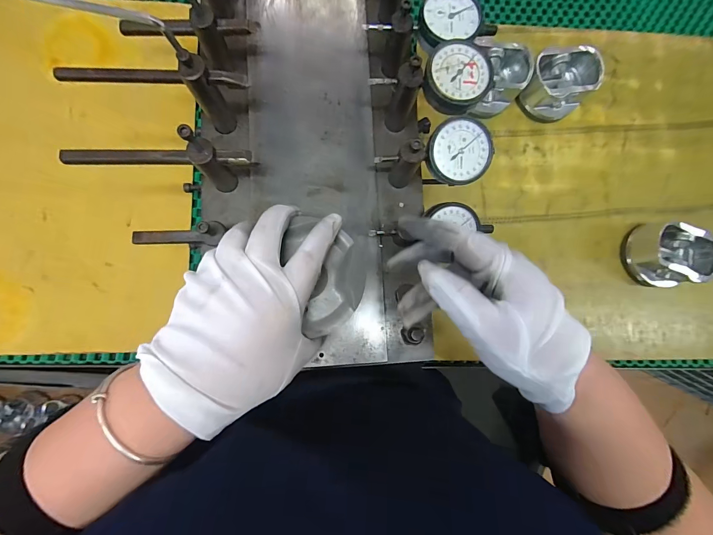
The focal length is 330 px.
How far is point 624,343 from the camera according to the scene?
50.0 centimetres

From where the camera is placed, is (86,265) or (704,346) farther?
(704,346)

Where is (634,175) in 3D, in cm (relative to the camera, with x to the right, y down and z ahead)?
(45.4, -15.0, 54.0)

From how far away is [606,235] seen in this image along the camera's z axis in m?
0.51

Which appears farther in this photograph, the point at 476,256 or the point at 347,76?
the point at 347,76

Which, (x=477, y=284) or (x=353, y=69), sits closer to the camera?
(x=477, y=284)

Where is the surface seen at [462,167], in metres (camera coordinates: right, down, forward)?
(0.091, -0.086, 0.284)

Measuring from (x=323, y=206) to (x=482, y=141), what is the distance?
6.02 inches

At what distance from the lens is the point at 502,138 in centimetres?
51.6

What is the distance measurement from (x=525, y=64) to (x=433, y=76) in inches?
12.52

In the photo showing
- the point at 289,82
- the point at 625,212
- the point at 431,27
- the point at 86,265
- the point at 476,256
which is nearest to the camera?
the point at 476,256

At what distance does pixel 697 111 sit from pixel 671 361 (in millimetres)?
418

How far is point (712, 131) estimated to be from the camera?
56.2 cm

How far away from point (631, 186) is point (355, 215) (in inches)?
19.60

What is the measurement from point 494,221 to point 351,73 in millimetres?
296

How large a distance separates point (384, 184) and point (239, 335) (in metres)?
0.21

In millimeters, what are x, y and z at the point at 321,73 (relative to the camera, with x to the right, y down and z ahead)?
(-36, -200, 342)

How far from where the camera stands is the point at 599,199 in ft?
1.72

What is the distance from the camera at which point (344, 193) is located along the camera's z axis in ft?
1.07

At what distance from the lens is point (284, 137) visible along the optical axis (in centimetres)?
33.0

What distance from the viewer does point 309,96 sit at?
337 millimetres

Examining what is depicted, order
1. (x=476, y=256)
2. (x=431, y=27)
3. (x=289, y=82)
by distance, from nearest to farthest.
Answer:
(x=476, y=256) → (x=431, y=27) → (x=289, y=82)

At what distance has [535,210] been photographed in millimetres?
505
